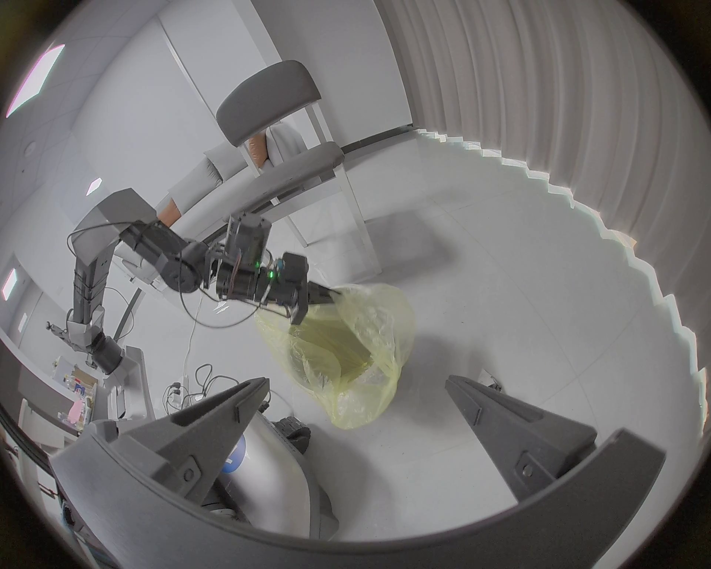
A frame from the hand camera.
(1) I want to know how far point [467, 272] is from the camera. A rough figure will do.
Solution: 591 millimetres
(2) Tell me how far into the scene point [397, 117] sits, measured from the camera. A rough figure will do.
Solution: 1760 millimetres
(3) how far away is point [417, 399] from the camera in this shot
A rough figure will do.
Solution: 432 millimetres
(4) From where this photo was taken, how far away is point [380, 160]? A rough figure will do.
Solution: 1512 millimetres
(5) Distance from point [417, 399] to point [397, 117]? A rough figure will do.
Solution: 2610 millimetres
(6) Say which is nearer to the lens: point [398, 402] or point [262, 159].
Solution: point [398, 402]
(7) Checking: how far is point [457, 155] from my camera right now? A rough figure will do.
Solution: 1159 millimetres
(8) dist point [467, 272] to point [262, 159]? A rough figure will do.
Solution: 1598 millimetres
